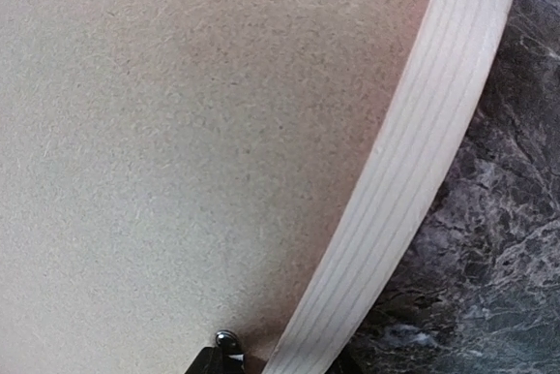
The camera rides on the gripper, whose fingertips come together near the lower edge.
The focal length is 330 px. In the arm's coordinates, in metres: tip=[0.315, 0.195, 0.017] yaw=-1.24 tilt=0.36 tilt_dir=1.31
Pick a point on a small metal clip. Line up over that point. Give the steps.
Small metal clip: pixel (231, 346)
Spot straight below the gripper: (274, 360)
Error right in the image ≈ -0.016 m
Error up in the image ≈ -0.001 m
Image right, in the arm's axes = (cos(yaw), sin(yaw)) = (cos(-1.24), sin(-1.24)) = (0.325, -0.946)
Image up, in the arm's axes = (-sin(yaw), cos(yaw)) = (0.946, 0.325)
Move = error right * image right + error up * image up = -0.016 * (0.325, -0.946) + (-0.001) * (0.946, 0.325) = (-0.006, 0.015) m
Target = tip + move = (0.315, 0.195) + (-0.006, 0.015) = (0.309, 0.210) m
Length of the move = sqrt((-0.006)^2 + 0.015^2) = 0.016 m
Lined up before moving (within 0.02 m)? 0.016 < 0.02, so yes
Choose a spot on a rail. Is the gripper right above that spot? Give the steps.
Rail: pixel (407, 172)
Spot straight below the gripper: (274, 360)
Error right in the image ≈ 0.031 m
Error up in the image ≈ 0.060 m
Image right, in the arm's axes = (cos(yaw), sin(yaw)) = (cos(-1.24), sin(-1.24)) = (0.325, -0.946)
Image up, in the arm's axes = (-sin(yaw), cos(yaw)) = (0.946, 0.325)
Move = error right * image right + error up * image up = 0.031 * (0.325, -0.946) + 0.060 * (0.946, 0.325) = (0.067, -0.010) m
Target = tip + move = (0.315, 0.195) + (0.067, -0.010) = (0.382, 0.185) m
Length of the move = sqrt(0.067^2 + (-0.010)^2) = 0.068 m
Lined up (within 0.02 m)? 0.068 >= 0.02, so no
